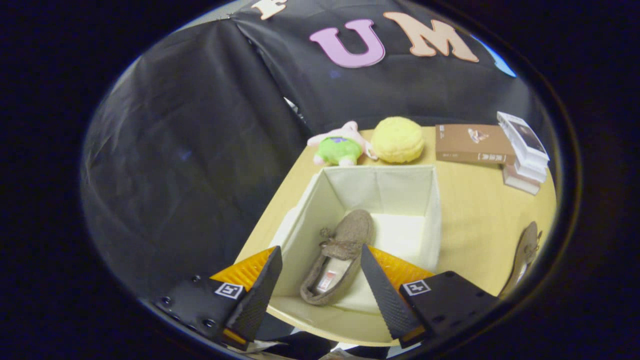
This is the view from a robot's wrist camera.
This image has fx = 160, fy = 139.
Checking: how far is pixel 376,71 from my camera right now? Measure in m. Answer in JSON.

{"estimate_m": 0.496}

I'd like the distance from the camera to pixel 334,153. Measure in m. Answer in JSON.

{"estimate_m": 0.462}

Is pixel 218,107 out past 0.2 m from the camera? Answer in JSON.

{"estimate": true}

